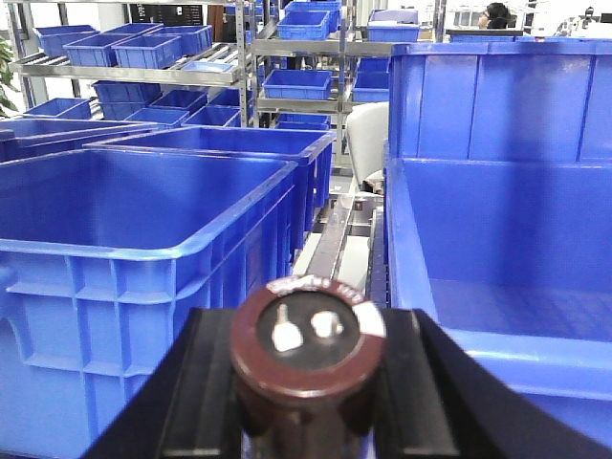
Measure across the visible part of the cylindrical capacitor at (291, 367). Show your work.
Physical span ≈ 2.5 cm
Opposite edges: (234, 367), (378, 367)
Span in pixels = 378 - 234 = 144 px
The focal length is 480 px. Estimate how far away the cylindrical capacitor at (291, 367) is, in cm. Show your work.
Depth = focal length · physical span / span in pixels = 480 · 2.5 / 144 = 8.3 cm
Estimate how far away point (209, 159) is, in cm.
66.0
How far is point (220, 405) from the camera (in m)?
0.080
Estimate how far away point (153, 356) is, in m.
0.291
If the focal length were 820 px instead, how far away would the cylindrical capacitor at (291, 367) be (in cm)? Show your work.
Depth = focal length · physical span / span in pixels = 820 · 2.5 / 144 = 14.2 cm
